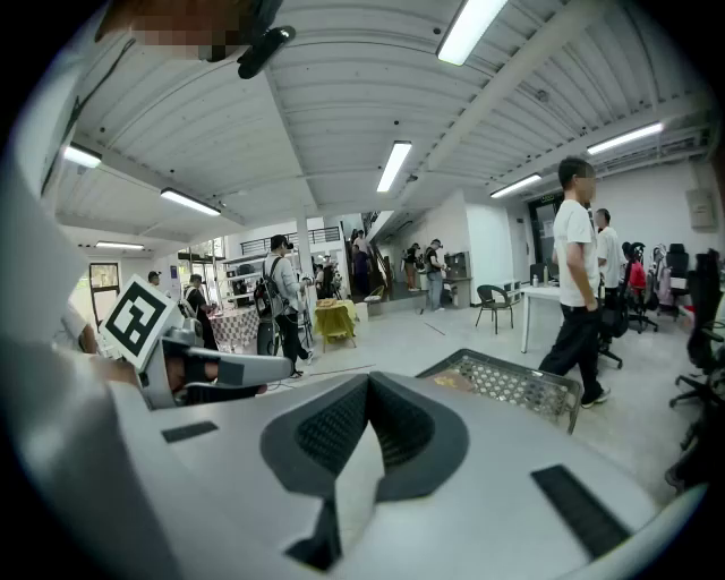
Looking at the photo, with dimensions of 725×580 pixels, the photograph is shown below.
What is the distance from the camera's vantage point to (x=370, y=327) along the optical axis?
3.344 meters

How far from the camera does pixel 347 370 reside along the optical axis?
1936mm

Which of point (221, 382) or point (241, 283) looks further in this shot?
point (241, 283)

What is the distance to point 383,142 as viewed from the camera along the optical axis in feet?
6.357

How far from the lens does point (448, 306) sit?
3988 mm

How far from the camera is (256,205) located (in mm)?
2895

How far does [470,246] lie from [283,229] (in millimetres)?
4593

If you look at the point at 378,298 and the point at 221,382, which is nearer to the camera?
the point at 221,382

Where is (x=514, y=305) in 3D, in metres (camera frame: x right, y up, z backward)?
(3.222, -0.384, -3.088)

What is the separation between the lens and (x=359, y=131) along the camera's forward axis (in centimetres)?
169.2

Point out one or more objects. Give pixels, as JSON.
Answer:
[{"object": "person", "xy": [581, 273]}, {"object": "mesh table", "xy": [503, 384]}]

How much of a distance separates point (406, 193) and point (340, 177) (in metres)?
1.554

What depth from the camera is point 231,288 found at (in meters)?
3.269

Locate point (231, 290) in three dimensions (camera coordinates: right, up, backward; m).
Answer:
(-3.161, -0.059, -3.274)

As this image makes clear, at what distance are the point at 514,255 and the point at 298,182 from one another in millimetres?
5181

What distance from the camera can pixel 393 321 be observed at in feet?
11.817

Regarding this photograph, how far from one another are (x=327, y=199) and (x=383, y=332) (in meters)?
3.080

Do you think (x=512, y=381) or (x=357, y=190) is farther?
(x=357, y=190)
